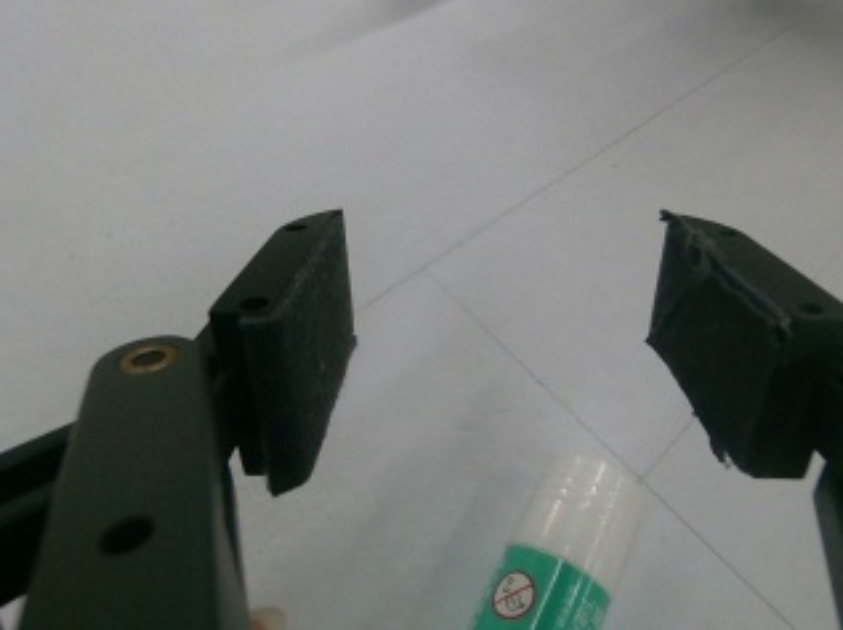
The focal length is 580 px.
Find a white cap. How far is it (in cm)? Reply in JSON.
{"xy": [581, 519], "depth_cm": 12.8}
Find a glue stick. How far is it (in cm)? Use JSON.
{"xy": [554, 583], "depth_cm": 11.9}
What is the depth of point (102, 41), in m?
0.228
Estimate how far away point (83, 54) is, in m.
0.223
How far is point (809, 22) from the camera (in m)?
0.315
